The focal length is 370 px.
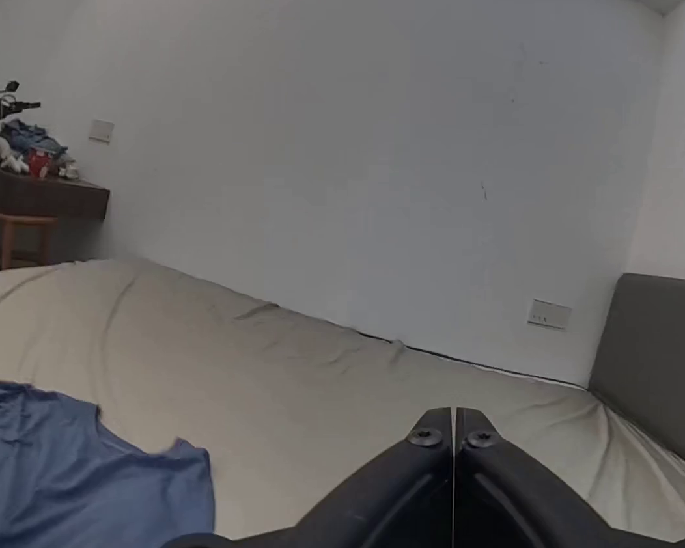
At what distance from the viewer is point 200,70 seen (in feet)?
4.70

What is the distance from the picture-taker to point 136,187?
1534 millimetres

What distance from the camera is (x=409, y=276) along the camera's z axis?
4.469 ft

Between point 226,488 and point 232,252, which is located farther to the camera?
point 232,252

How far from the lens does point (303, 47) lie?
4.421ft

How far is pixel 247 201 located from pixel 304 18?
79.9 cm

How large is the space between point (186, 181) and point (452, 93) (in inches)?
44.88

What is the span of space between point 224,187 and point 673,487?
173.8 centimetres

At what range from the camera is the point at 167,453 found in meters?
0.50

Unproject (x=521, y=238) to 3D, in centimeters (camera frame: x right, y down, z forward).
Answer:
(66.9, -13.2, 127.1)

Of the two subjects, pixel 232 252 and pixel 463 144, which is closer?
pixel 463 144

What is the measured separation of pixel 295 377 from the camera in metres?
0.90

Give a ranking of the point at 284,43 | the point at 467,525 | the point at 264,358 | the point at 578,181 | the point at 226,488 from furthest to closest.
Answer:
the point at 284,43
the point at 578,181
the point at 264,358
the point at 226,488
the point at 467,525

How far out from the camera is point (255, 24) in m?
1.37

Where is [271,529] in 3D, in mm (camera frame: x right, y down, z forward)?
(-114, 327, 414)

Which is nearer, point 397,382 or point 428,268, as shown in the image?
point 397,382

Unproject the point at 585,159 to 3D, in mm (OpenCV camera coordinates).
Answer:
(942, -462, 1190)

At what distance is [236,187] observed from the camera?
57.02 inches

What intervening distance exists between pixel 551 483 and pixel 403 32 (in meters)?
1.59

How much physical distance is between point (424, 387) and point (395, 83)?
1.10 metres

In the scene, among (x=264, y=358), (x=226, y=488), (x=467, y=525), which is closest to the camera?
(x=467, y=525)

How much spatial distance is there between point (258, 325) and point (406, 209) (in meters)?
0.66

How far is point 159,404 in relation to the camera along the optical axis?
2.022 feet
